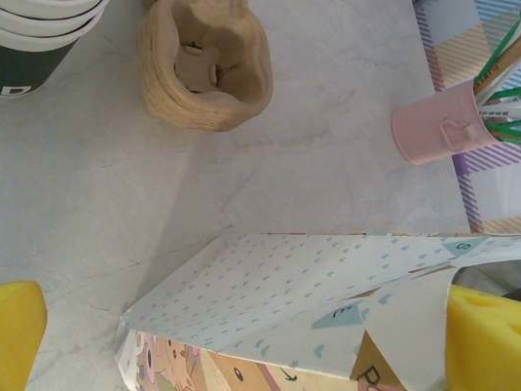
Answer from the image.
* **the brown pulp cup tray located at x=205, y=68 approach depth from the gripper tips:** 270 millimetres.
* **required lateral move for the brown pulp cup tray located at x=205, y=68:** Left.
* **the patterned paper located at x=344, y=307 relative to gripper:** 37 millimetres to the right, 22 millimetres down, 19 millimetres forward.
